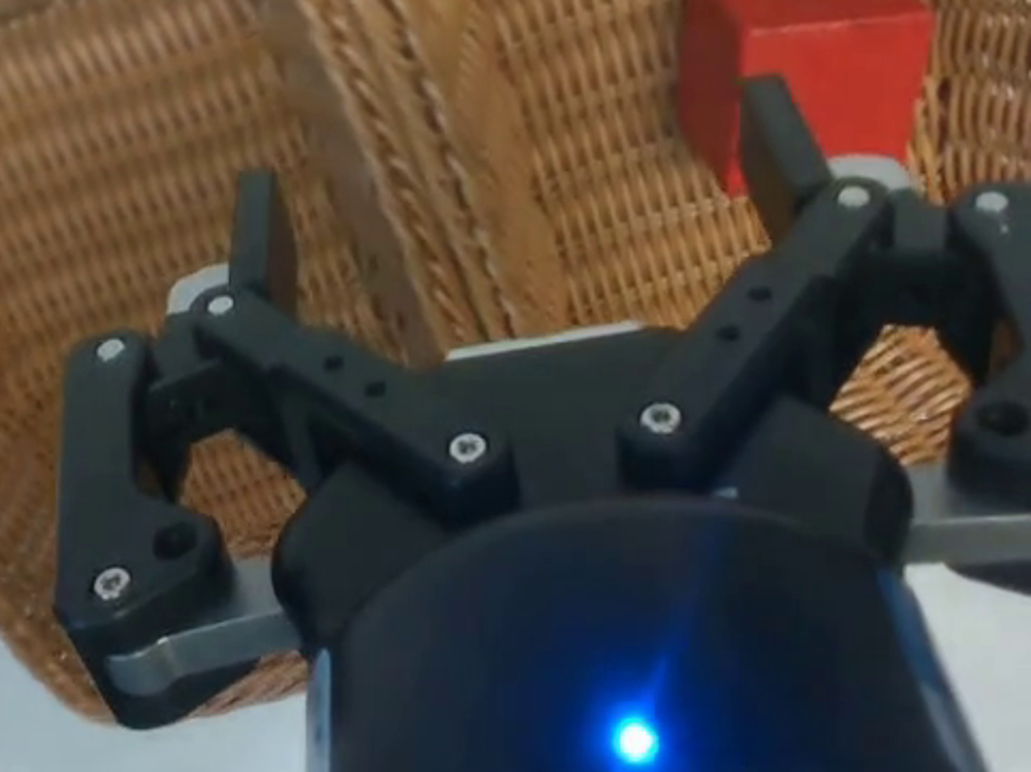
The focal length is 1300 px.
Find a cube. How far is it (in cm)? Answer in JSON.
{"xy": [796, 35], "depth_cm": 34.0}
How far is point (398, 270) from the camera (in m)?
0.392
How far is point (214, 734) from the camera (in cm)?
61.2
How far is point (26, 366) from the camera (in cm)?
45.8
